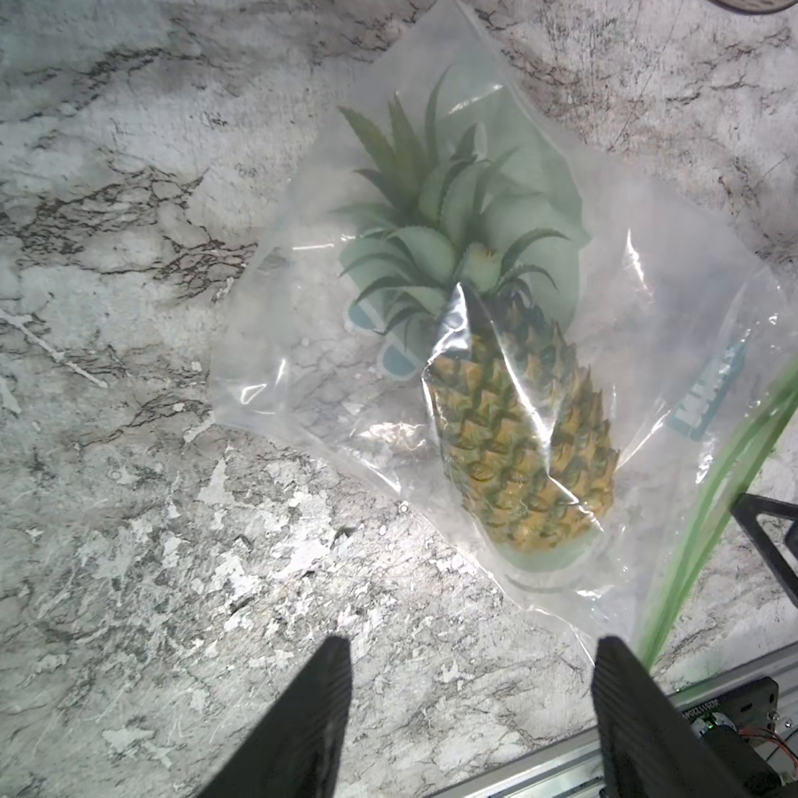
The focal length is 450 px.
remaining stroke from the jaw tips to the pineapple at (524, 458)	13 centimetres.
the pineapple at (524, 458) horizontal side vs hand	Right.
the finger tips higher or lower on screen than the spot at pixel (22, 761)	Higher.
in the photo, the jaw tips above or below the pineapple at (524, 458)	Below.
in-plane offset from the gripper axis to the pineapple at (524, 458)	Right: 3 centimetres, then down: 4 centimetres.
